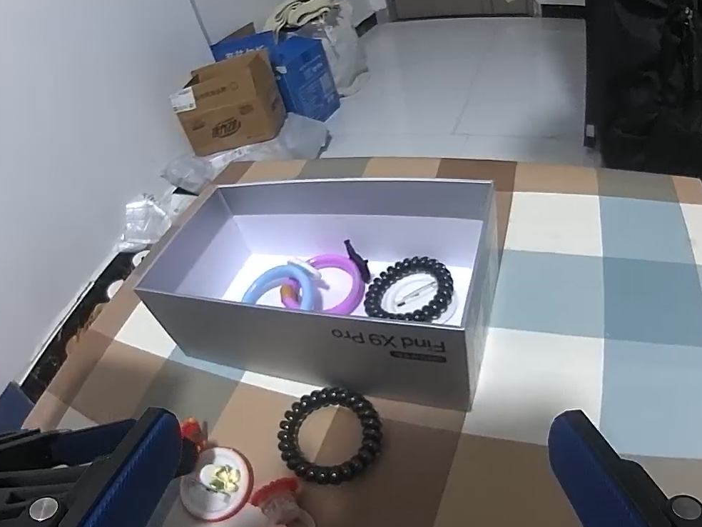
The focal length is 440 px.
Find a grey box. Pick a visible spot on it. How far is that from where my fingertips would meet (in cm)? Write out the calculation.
Where the fingertips would meet: pixel (371, 406), depth ≈ 12.9 cm
Grey box: pixel (392, 219), depth ≈ 25.2 cm
Forward = object depth - fingertip depth = 25.2 - 12.9 = 12.3 cm
Right of the fingertips ≈ 1.3 cm
Down from the fingertips ≈ -7.4 cm
Distance = √(forward² + right² + down²) = √(12.3² + 1.3² + (-7.4)²) = 14.4 cm
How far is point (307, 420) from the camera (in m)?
0.214
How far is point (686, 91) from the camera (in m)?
0.319
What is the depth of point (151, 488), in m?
0.082
